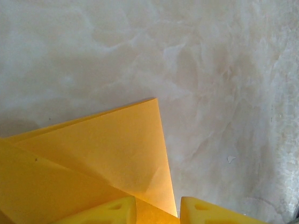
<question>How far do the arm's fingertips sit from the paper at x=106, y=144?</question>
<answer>3.6 cm, roughly.</answer>
